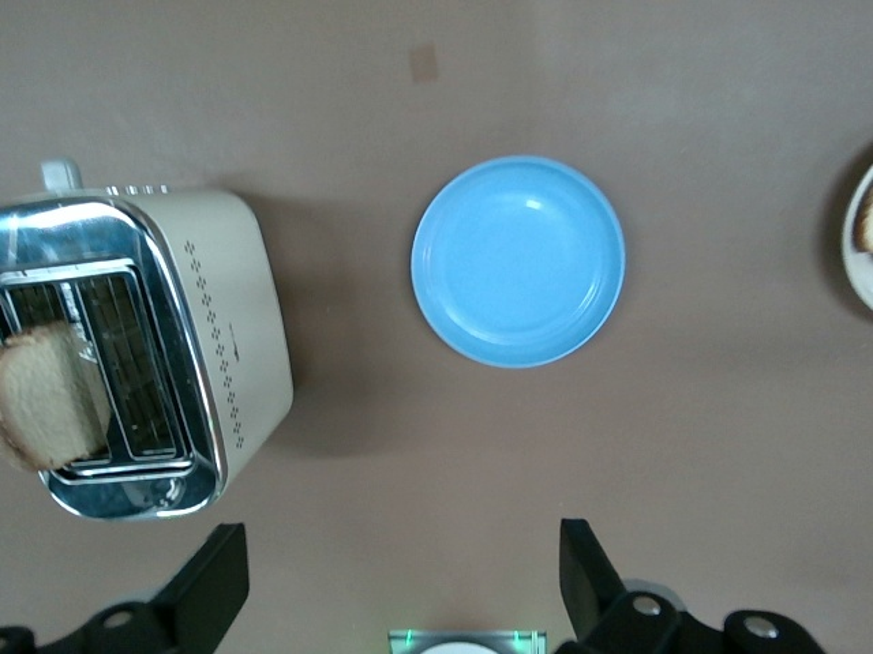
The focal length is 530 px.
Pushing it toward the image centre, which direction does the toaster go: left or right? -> Right
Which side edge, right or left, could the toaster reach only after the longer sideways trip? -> Right
